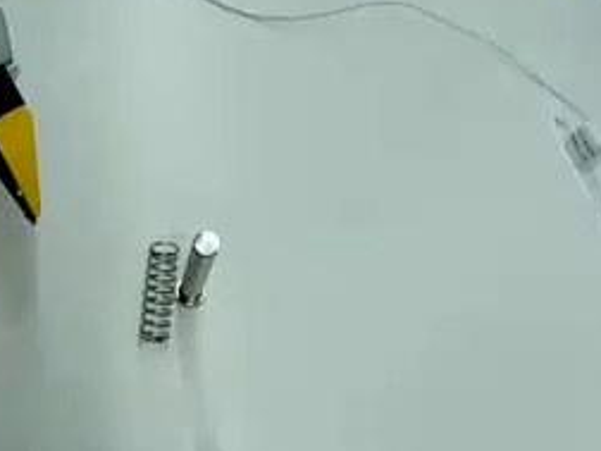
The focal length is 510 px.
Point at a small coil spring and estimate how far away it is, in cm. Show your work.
Position in the image: (160, 292)
Endpoints: (153, 343), (165, 238)
Span in the image = √((165 − 153)² + (343 − 238)²) = 106 px
True span ≈ 5.7 cm
Distance = focal length × true span ÷ span in the image = 510 × 5.7 ÷ 106 = 27.4 cm
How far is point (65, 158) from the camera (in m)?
0.279
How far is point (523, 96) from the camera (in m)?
0.417
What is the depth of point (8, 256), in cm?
24.9
